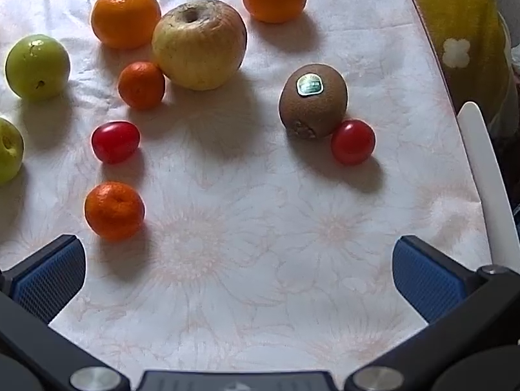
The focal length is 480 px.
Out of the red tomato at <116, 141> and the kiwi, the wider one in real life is the kiwi.
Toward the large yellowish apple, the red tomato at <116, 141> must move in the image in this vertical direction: up.
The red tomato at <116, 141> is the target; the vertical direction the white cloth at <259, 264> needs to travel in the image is up.
